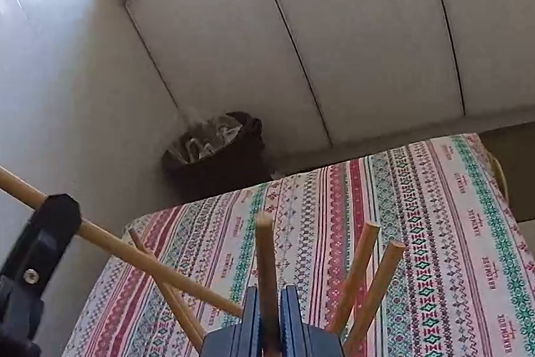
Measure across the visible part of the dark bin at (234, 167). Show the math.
True size ≈ 25.6 cm
Edge pixels: (164, 169), (263, 143)
Apparent size = sqrt((263 - 164)^2 + (169 - 143)^2) = 102 px
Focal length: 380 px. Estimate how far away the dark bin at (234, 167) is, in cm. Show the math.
Distance from the camera = focal length * true size / apparent size = 380 * 25.6 / 102 = 95.4 cm
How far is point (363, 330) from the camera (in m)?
0.180
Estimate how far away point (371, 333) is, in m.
0.337
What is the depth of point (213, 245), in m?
0.530
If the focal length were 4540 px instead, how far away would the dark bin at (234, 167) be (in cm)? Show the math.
Distance from the camera = focal length * true size / apparent size = 4540 * 25.6 / 102 = 1139.5 cm
